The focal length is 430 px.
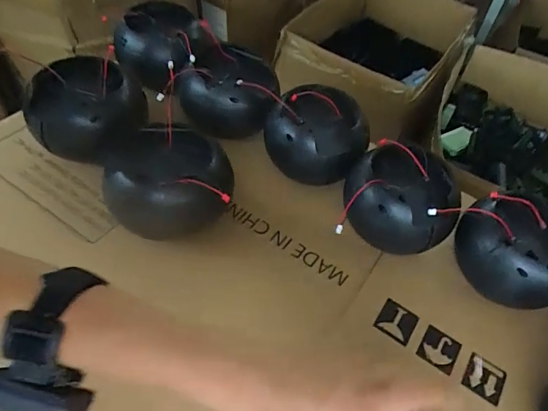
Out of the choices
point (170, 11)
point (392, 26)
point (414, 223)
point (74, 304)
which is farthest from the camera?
point (392, 26)

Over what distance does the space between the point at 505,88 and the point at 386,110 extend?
0.524 m

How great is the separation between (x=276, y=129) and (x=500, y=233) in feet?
0.897

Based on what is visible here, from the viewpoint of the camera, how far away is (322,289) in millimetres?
475

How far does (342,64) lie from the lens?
1.088 metres

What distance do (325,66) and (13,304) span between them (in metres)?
0.981

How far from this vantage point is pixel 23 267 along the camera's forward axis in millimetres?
302

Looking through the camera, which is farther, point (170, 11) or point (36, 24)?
point (36, 24)

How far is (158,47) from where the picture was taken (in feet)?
2.026

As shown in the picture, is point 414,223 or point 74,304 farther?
point 414,223

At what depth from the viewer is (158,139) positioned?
49.5 cm

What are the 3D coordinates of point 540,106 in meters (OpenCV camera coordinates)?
(0.870, -0.324, 1.329)

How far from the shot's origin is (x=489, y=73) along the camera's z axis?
1.279 meters

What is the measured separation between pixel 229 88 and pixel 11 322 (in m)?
0.361

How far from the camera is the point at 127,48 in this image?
0.609 metres

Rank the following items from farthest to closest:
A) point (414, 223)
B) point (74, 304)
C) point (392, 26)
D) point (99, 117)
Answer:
point (392, 26), point (99, 117), point (414, 223), point (74, 304)

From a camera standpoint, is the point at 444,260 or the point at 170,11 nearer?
the point at 444,260

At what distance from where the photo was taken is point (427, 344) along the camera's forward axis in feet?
1.456

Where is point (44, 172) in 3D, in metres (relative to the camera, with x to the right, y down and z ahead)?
(-0.275, -0.040, 0.552)

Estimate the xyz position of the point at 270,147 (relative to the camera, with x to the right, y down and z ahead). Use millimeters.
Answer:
(-3, -74, 548)

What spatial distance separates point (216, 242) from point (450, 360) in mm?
278

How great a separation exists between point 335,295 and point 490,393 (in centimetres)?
18.0

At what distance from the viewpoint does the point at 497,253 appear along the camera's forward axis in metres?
0.428
